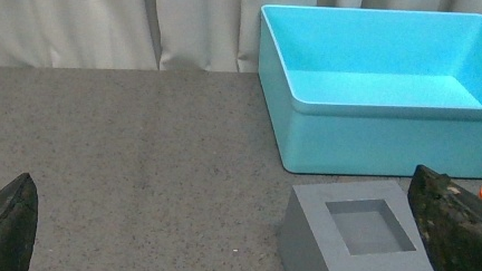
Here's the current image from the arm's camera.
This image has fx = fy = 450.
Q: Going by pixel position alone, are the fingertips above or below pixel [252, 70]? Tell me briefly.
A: In the camera image, the fingertips are below pixel [252, 70].
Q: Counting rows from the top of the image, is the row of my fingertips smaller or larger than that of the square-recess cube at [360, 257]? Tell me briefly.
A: The row number is smaller for the fingertips.
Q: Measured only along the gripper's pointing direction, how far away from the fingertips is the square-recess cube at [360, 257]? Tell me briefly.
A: 13.1cm in the pointing direction.
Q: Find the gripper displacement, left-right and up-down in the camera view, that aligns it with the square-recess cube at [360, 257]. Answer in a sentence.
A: 11.7cm to the right and 17.7cm down should do it.
